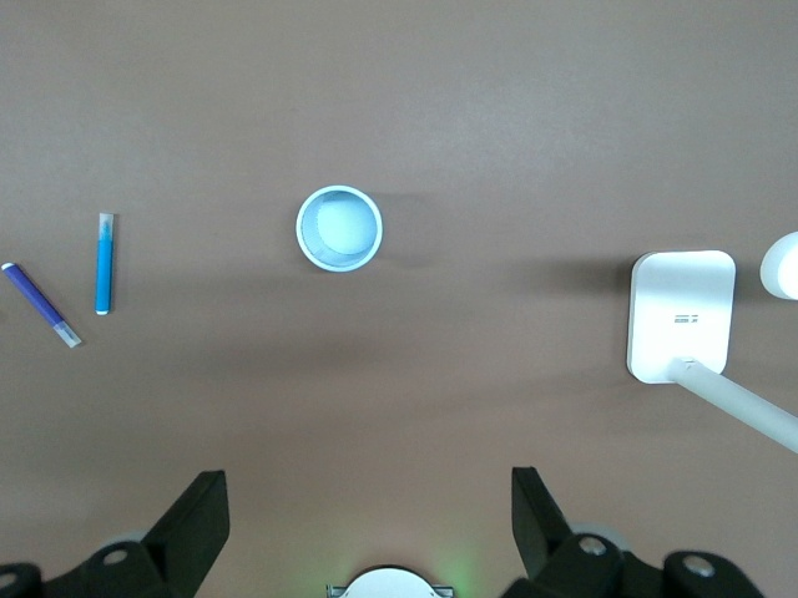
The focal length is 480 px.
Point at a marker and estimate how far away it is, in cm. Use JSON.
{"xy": [23, 283], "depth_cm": 61.5}
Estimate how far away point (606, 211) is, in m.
0.59
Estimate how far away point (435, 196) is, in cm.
58.8
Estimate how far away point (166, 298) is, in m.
0.63
